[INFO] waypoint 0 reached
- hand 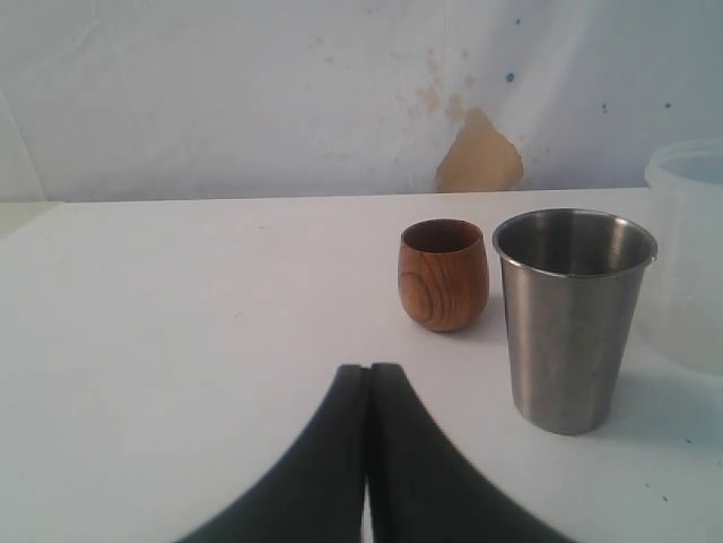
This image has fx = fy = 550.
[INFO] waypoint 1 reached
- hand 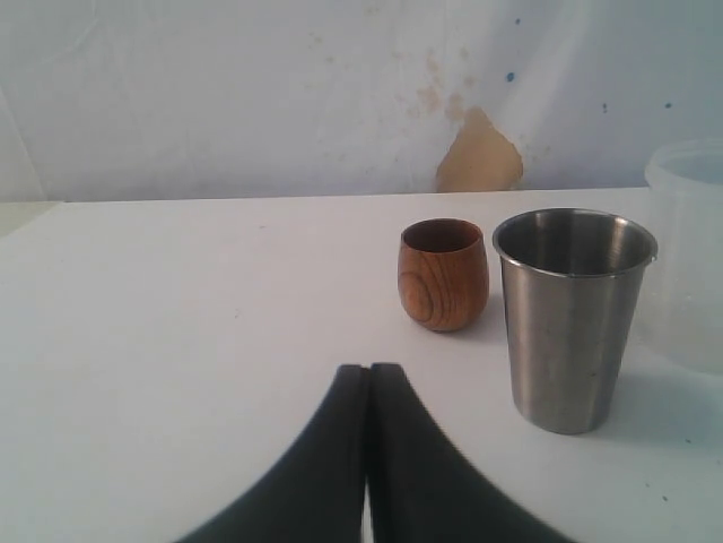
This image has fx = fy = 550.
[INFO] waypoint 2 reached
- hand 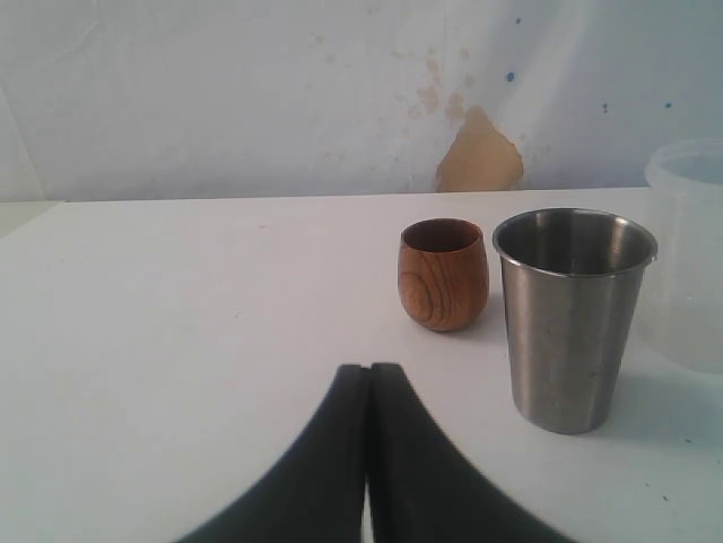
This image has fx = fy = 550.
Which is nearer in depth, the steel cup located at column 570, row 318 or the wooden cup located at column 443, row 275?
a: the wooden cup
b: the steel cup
b
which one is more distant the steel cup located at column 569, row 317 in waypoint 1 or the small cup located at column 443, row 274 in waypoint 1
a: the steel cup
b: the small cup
b
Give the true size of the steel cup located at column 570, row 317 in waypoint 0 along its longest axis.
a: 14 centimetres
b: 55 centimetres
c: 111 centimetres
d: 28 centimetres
a
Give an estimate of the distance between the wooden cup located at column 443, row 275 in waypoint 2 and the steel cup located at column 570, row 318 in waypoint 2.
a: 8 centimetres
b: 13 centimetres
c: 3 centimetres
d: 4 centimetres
b
